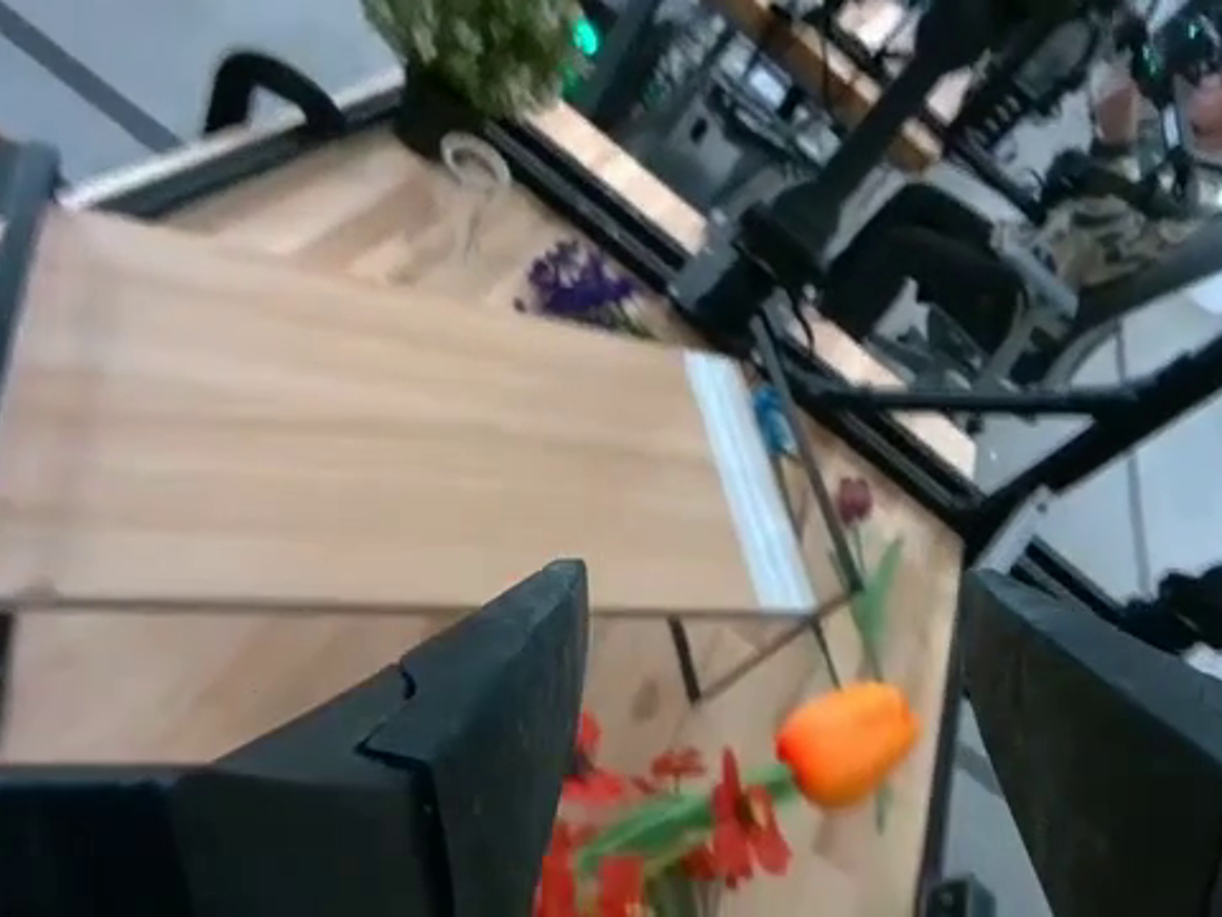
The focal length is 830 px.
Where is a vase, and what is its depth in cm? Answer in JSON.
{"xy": [436, 115], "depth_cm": 70.9}
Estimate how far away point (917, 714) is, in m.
0.707
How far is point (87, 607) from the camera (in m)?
0.295
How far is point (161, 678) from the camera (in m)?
0.422
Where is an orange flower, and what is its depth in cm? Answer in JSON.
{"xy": [849, 734], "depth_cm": 25.0}
